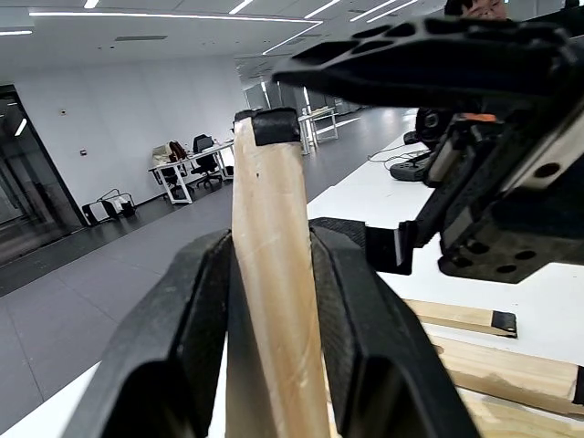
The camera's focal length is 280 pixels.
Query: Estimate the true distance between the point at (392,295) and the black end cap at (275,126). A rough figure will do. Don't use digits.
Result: Three inches.
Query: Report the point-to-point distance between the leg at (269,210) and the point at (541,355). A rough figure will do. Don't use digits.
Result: Twelve inches.
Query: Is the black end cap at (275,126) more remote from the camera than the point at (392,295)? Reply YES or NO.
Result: YES.
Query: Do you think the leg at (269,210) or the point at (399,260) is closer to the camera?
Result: The leg at (269,210).
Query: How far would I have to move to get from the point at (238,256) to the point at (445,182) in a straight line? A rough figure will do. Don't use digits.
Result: Five inches.
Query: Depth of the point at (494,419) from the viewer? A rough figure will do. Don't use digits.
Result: Eight inches.
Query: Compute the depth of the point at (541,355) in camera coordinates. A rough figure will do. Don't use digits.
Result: Ten inches.
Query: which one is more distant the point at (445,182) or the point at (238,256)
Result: The point at (445,182).
